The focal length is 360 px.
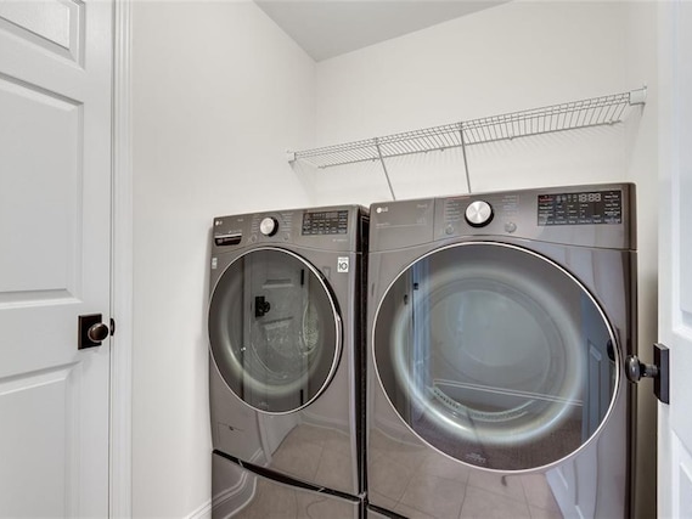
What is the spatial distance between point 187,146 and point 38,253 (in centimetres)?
66

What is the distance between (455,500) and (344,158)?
1742 millimetres

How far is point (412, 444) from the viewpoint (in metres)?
1.13

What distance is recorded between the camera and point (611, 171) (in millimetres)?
1614

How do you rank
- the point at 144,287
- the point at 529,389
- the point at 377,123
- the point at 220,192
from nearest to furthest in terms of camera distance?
the point at 529,389 < the point at 144,287 < the point at 220,192 < the point at 377,123

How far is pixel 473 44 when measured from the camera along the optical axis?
1877 mm

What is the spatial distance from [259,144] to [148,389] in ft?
3.98

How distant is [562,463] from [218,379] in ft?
3.89

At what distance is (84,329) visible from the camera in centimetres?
106

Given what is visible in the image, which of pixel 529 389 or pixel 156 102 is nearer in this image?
pixel 529 389

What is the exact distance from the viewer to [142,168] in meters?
1.23

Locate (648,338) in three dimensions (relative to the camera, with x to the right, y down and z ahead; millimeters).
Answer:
(1049, 274, 1276)

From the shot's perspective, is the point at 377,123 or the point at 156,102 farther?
the point at 377,123

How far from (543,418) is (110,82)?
1.65 m

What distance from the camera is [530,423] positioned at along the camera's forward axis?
39.7 inches

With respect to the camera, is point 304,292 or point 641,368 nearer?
point 641,368

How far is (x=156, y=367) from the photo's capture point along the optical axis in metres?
1.28

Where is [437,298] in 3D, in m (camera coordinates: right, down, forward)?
(0.28, 0.12, 1.11)

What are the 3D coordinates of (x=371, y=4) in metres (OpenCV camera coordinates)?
(0.12, -1.27, 1.79)

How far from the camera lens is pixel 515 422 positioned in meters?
1.02

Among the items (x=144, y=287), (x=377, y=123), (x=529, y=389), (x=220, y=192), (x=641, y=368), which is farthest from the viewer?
(x=377, y=123)

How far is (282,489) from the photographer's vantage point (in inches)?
51.8

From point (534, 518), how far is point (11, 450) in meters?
1.41
